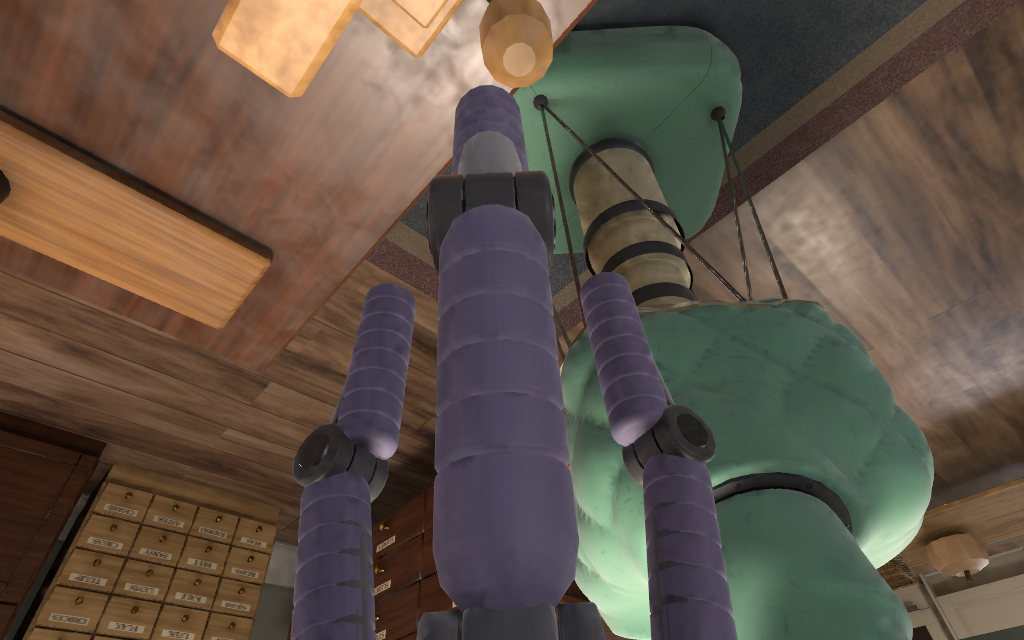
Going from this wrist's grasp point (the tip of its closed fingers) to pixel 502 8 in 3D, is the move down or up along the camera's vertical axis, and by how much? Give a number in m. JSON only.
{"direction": "up", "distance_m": 0.083}

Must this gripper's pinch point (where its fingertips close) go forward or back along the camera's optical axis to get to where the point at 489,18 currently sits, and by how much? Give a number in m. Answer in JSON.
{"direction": "forward", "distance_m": 0.034}

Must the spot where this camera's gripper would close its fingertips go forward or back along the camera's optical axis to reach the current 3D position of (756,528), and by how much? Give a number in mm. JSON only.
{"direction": "forward", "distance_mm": 271}

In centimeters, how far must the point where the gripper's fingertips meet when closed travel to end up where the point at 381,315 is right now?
3.1

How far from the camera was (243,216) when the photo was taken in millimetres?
491

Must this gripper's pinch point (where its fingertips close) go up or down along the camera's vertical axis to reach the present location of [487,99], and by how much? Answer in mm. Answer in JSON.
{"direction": "up", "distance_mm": 31}

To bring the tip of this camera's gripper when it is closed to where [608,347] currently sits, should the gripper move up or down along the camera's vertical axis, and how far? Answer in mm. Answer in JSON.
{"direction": "down", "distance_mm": 18}

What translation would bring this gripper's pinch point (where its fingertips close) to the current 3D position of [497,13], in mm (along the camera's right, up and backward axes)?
(-1, 81, -33)

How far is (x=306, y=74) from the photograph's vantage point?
23.8cm

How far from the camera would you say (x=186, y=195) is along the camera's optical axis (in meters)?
0.473

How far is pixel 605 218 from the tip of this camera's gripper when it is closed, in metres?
0.811

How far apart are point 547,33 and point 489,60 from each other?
0.75 inches

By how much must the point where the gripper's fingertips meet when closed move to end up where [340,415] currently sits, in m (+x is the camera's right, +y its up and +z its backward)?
(-0.034, -0.033, 0.012)

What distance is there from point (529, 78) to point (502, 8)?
2.1 cm

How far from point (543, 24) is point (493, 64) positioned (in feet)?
0.061

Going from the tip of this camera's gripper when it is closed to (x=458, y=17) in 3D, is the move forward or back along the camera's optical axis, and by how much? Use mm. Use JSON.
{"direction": "forward", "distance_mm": 251}

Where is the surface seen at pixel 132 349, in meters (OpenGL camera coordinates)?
(-1.195, -0.093, -1.713)

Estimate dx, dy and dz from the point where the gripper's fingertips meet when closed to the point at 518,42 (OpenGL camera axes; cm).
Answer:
(0.6, 7.0, -2.8)

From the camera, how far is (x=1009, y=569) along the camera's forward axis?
3.369 m

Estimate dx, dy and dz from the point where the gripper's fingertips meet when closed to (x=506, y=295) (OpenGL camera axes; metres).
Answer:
(0.003, -0.009, 0.073)
